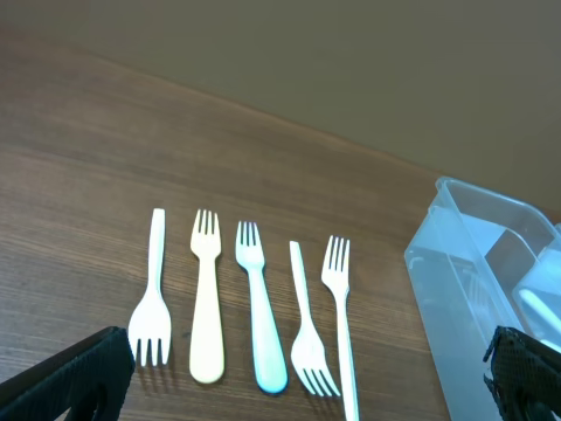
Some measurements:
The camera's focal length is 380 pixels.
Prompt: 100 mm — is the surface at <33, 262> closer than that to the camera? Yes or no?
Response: no

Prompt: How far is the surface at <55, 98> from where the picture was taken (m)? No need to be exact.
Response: 0.45 m

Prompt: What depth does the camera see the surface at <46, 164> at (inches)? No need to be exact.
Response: 14 in

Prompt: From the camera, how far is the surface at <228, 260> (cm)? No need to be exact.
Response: 34 cm

